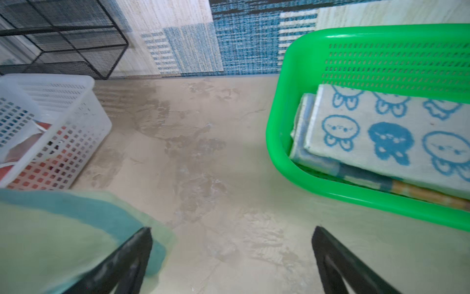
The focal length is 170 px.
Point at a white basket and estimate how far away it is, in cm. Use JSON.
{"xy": [54, 99], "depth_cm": 40.8}
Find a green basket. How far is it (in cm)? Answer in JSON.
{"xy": [412, 60], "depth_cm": 25.7}
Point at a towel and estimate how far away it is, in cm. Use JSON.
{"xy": [402, 137], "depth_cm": 22.5}
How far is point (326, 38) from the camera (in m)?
0.27
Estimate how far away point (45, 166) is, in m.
0.27
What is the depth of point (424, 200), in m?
0.20
